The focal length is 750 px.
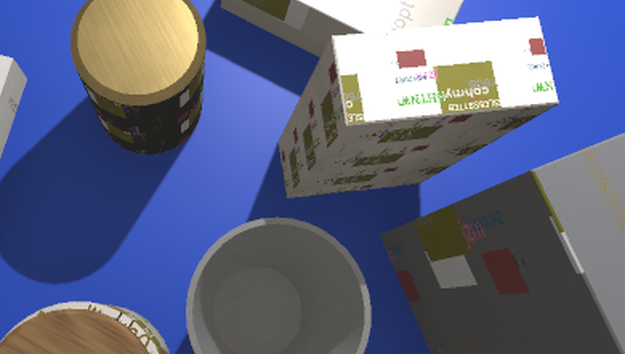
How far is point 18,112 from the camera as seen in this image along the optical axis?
0.457m

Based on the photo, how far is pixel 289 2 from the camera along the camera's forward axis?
1.437 feet

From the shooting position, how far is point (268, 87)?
1.594 feet

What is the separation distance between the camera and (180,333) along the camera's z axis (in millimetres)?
450
